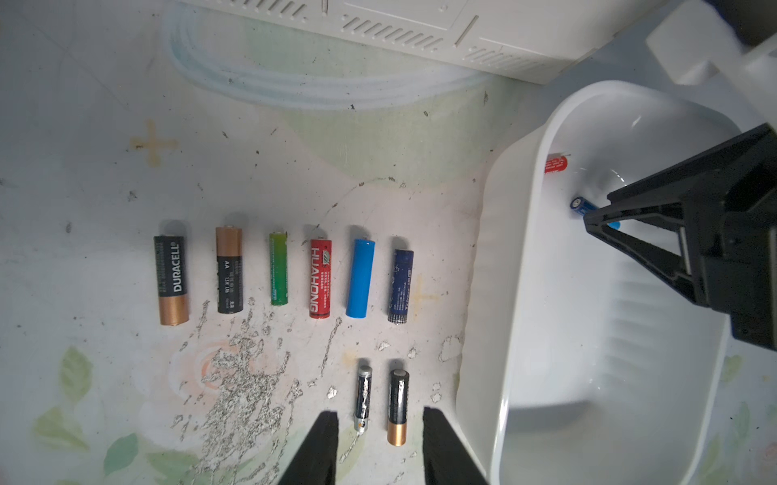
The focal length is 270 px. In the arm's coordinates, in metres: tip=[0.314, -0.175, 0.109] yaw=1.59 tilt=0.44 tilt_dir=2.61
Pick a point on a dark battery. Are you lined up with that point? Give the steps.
Dark battery: pixel (228, 235)
Where the gripper would land: (348, 320)
Gap right in the image ≈ -0.070 m
Gap up in the image ≈ 0.056 m
Image right, in the arm's axes = (cos(yaw), sin(yaw)) = (cos(1.59), sin(1.59)) = (-0.019, 1.000)
Image up, in the arm's axes = (-sin(yaw), cos(yaw)) = (-1.000, -0.019)
Move = gap right × image right + gap up × image up = -0.070 × (-0.019, 1.000) + 0.056 × (-1.000, -0.019) = (-0.055, -0.071) m
Goal = tip + move = (0.314, -0.175) + (-0.055, -0.071) = (0.259, -0.246) m
Distance to move = √((-0.055)² + (-0.071)²) = 0.090 m
Lined up (within 0.02 m)? 0.090 ≥ 0.02, so no
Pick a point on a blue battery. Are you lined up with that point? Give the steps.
Blue battery: pixel (362, 246)
Where the gripper would land: (348, 320)
Gap right in the image ≈ 0.009 m
Gap up in the image ≈ 0.049 m
Image right, in the arm's axes = (cos(yaw), sin(yaw)) = (cos(1.59), sin(1.59)) = (-0.019, 1.000)
Image up, in the arm's axes = (-sin(yaw), cos(yaw)) = (-1.000, -0.019)
Move = gap right × image right + gap up × image up = 0.009 × (-0.019, 1.000) + 0.049 × (-1.000, -0.019) = (-0.049, 0.008) m
Goal = tip + move = (0.314, -0.175) + (-0.049, 0.008) = (0.265, -0.167) m
Distance to move = √((-0.049)² + 0.008²) = 0.050 m
Lined up (within 0.02 m)? 0.050 ≥ 0.02, so no
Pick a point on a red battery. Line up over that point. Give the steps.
Red battery: pixel (319, 245)
Where the gripper would land: (348, 320)
Gap right in the image ≈ -0.018 m
Gap up in the image ≈ 0.050 m
Image right, in the arm's axes = (cos(yaw), sin(yaw)) = (cos(1.59), sin(1.59)) = (-0.019, 1.000)
Image up, in the arm's axes = (-sin(yaw), cos(yaw)) = (-1.000, -0.019)
Move = gap right × image right + gap up × image up = -0.018 × (-0.019, 1.000) + 0.050 × (-1.000, -0.019) = (-0.050, -0.019) m
Goal = tip + move = (0.314, -0.175) + (-0.050, -0.019) = (0.264, -0.194) m
Distance to move = √((-0.050)² + (-0.019)²) = 0.053 m
Lined up before the move (within 0.02 m)? 0.053 ≥ 0.02, so no
